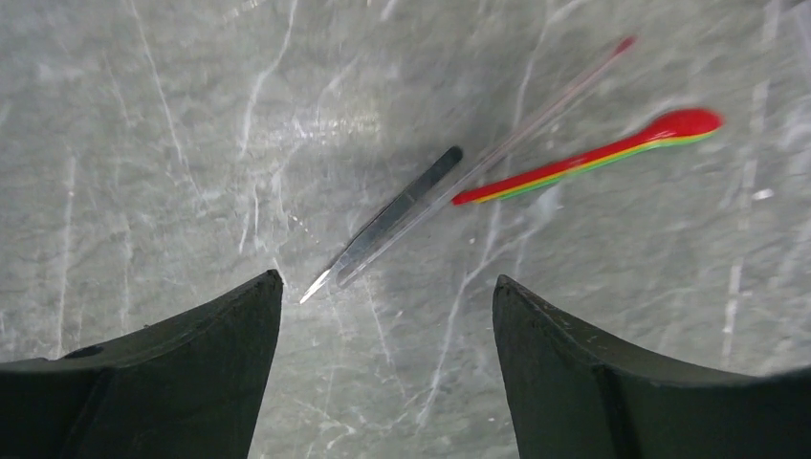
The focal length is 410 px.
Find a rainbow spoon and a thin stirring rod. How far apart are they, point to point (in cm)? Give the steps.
Rainbow spoon: pixel (685, 126), depth ≈ 21.2 cm
Thin stirring rod: pixel (581, 83), depth ≈ 21.2 cm
Gap in the image plane ≈ 5.9 cm
Depth gap = 21.2 - 21.2 = 0.0 cm
Straight-line distance = √(gap in the image plane² + depth gap²) = √(5.9² + 0.0²) = 5.9 cm
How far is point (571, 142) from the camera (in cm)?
22.2
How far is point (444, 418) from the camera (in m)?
0.273
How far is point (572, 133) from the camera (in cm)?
22.1
